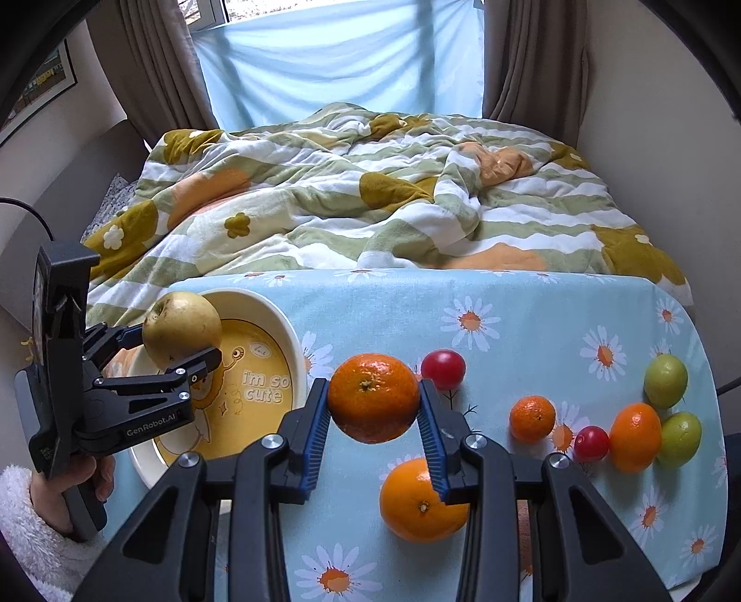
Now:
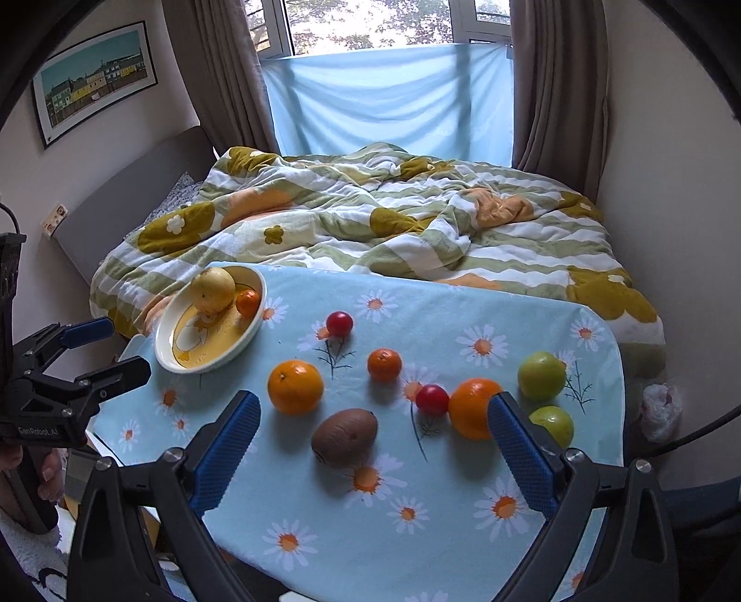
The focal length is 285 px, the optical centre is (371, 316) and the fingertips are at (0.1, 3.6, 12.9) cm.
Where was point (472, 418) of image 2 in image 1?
[642, 456]
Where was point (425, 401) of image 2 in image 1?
[589, 451]
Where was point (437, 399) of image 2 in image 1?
[602, 444]
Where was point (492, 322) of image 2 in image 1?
[601, 320]
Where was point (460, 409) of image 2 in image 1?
[627, 449]
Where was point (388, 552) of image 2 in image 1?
out of view
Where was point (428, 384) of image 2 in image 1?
[582, 426]
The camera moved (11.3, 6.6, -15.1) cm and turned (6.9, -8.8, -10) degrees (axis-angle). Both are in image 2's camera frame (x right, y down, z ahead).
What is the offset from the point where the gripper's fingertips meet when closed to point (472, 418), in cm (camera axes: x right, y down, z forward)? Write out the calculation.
Match in image 1: (642, 456)
Lens distortion: too large to triangulate
Estimated depth ≈ 22.4 cm
Right of the camera ≈ 8.7 cm
Down from the camera ≈ 8.8 cm
From the fingertips = (right, down, depth) − fingertips = (8.7, 8.8, 22.4) − (0.1, 3.6, 12.9) = (8.6, 5.2, 9.5) cm
Is that point where the fingertips would close? no
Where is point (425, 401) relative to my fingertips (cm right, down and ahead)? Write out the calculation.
Match in image 1: (589, 451)
Lens distortion: too large to triangulate
Estimated depth ≈ 26.0 cm
Right of the camera ≈ 5.1 cm
Down from the camera ≈ 8.1 cm
From the fingertips = (right, down, depth) − fingertips = (5.1, 8.1, 26.0) − (0.1, 3.6, 12.9) = (5.0, 4.5, 13.1) cm
Is that point where the fingertips would close? no
